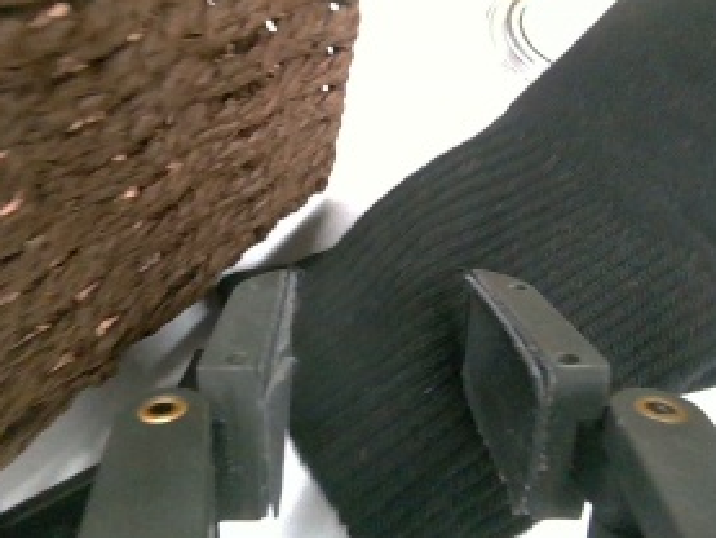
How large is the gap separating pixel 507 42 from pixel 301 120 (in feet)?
0.345

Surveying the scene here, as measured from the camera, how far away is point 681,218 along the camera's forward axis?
13.5 cm

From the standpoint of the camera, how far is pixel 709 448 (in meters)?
0.063

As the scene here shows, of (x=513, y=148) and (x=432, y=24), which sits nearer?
(x=513, y=148)

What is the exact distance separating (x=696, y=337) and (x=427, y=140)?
0.308 ft

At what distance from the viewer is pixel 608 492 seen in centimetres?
6.7

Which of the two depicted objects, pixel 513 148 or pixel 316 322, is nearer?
pixel 316 322

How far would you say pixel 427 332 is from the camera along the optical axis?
0.104 meters

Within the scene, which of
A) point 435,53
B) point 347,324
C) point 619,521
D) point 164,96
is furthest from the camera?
point 435,53

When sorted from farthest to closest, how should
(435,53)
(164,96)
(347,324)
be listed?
(435,53)
(347,324)
(164,96)

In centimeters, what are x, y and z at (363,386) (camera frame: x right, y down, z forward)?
(0.1, 2.1, 9.9)

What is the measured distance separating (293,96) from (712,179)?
0.110 m

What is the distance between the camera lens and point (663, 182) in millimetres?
143

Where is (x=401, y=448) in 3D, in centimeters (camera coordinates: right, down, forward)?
(0.7, 3.0, 9.4)

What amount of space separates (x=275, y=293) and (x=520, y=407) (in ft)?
0.138

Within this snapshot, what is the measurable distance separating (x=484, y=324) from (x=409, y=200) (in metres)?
0.039

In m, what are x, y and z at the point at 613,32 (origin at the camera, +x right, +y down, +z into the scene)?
(0.072, -0.067, 0.164)

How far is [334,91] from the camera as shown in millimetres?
130

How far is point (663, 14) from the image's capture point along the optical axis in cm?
16.8

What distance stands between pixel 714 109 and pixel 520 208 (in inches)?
3.33

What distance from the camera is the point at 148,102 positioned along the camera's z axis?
0.273 feet

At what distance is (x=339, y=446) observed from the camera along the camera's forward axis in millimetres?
96
